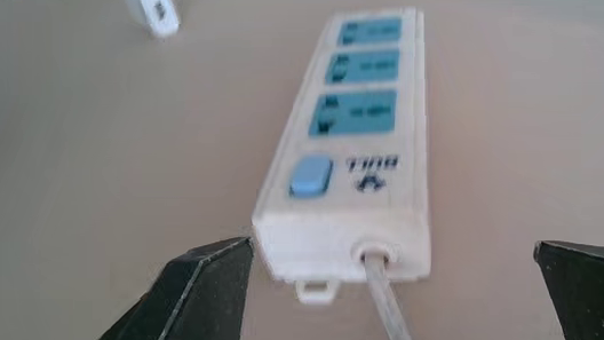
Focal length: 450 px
Along the image's horizontal, which way should someone push the charger to move it toward the blue switch, left or right? right
If a gripper carried one of them right in front of its camera, which would leave more of the scene visible, the blue switch or the charger? the blue switch
Dragging both straight at the camera, does the blue switch reach it after the charger? no
If your backpack had only a little room left, which would be harder to squeeze in: the charger or the blue switch? the charger
If a pointer landed on the blue switch when it was meant for the charger, which direction would correct it, right or left? left
When painting this scene from back to front, would the charger be painted before the blue switch? yes
